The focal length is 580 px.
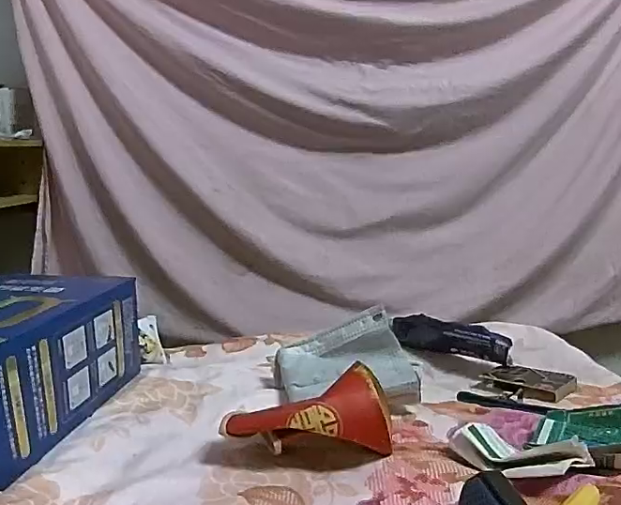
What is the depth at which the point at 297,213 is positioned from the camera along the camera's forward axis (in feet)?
4.163

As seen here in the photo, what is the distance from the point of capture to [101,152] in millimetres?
1221

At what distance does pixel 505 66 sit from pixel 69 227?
1.065 meters

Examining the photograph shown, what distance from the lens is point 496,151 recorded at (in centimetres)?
124.9

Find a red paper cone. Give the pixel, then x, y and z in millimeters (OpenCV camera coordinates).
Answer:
(316, 417), at (4, 76, 262)

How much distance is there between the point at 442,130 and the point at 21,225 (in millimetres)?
1085

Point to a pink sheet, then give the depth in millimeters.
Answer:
[377, 93], 1242 millimeters

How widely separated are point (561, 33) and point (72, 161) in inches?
46.28

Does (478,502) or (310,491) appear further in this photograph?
(310,491)

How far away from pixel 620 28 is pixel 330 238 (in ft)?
2.960

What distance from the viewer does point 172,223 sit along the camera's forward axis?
1.251 metres

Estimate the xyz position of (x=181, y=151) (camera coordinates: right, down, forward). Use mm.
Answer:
(-278, -225, 1235)

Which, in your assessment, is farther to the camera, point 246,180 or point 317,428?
point 246,180

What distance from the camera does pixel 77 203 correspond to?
48.51 inches

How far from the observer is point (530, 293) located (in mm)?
1255

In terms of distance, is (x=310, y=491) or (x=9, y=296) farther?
(x=9, y=296)

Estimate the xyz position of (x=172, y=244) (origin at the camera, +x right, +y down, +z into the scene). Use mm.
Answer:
(-303, -19, 1244)

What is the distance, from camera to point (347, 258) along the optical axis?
126.5cm

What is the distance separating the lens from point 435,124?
4.089 ft
